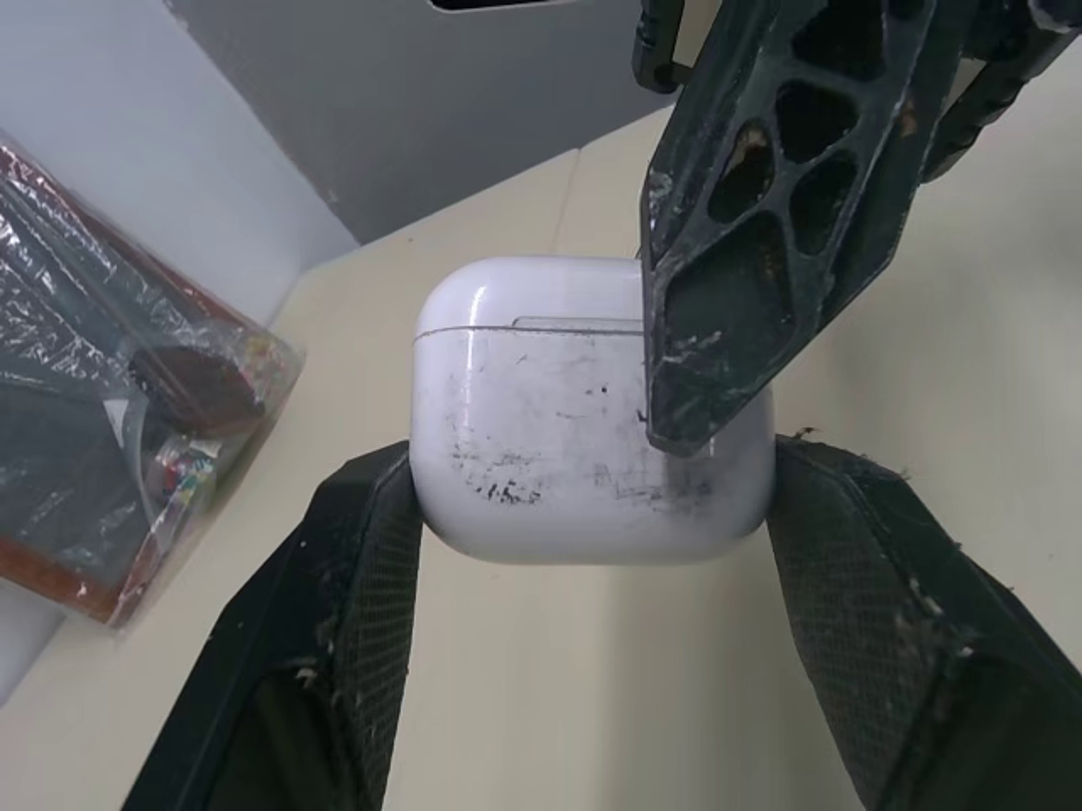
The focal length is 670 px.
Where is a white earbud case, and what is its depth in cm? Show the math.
Location: (590, 406)
Endpoints: (590, 563), (595, 259)
Span in the image = √((595 − 590)² + (563 − 259)²) = 304 px
Real span ≈ 4.2 cm
Distance = focal length × real span / span in the image = 670 × 4.2 / 304 = 9.3 cm
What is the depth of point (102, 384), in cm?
48.0
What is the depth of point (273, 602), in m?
0.064
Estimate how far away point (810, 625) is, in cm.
7.8
